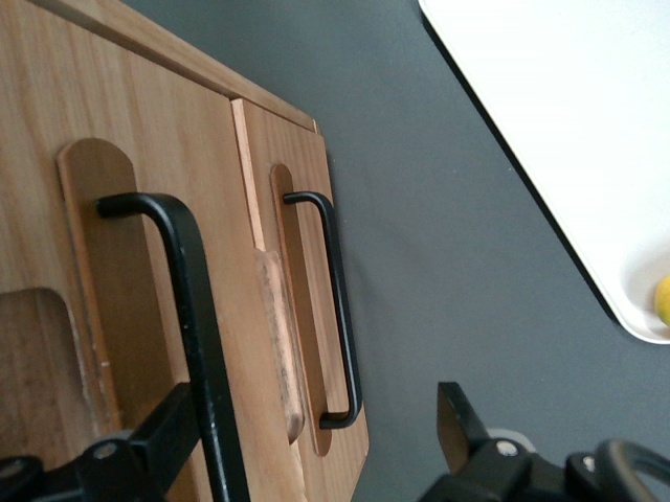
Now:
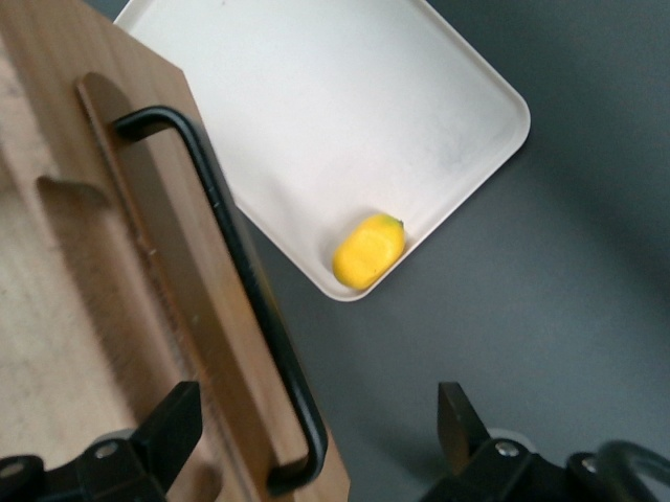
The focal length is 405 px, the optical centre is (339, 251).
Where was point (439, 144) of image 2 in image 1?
out of view
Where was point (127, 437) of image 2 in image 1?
on the gripper
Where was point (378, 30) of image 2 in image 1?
out of view
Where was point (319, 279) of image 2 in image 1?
[614, 307]
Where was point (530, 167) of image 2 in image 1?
out of view
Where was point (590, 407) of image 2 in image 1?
out of view
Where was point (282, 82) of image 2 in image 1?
[650, 50]
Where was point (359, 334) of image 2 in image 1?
[642, 384]
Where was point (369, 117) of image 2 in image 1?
out of view
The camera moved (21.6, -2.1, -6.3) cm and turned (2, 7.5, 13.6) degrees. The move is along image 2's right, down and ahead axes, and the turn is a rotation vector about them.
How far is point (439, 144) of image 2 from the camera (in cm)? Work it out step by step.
Match in image 1: out of view, so can't triangulate
Depth by eye ≈ 39.7 cm
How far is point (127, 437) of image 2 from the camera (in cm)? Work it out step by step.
Match in image 1: it moves with the camera, so can't triangulate
Depth by eye ≈ 10.7 cm
